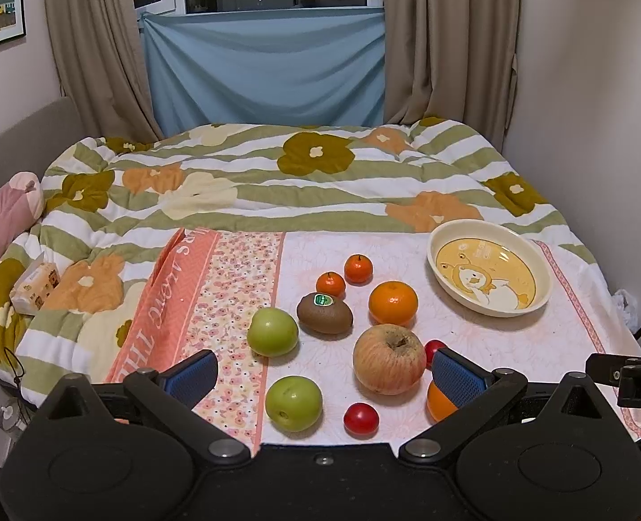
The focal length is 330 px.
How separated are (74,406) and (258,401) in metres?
0.270

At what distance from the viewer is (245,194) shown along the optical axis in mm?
945

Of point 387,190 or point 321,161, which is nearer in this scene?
point 387,190

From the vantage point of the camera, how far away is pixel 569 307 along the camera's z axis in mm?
399

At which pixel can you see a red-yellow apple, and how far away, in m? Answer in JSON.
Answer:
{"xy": [389, 359], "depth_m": 0.288}

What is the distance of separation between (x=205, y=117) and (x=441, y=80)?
1.136 meters

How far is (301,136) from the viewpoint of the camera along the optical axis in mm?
1160

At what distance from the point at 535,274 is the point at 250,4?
1.589 metres

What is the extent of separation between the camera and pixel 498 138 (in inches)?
56.04

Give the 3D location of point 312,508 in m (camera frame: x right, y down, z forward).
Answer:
(-0.001, 0.041, 0.044)

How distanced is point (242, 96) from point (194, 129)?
0.311 meters

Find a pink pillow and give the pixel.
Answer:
(0, 216)

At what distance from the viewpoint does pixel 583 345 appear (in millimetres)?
347

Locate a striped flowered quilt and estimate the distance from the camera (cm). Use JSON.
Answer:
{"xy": [286, 181], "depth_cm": 101.0}

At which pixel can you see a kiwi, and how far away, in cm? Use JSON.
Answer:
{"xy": [324, 313], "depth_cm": 36.8}

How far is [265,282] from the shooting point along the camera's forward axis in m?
0.453

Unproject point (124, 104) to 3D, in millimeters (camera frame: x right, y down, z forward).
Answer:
(-931, -753, 1262)

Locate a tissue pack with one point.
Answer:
(33, 281)

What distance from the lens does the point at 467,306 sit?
395 mm

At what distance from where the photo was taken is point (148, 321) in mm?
353

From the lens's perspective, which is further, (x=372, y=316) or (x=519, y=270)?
(x=519, y=270)
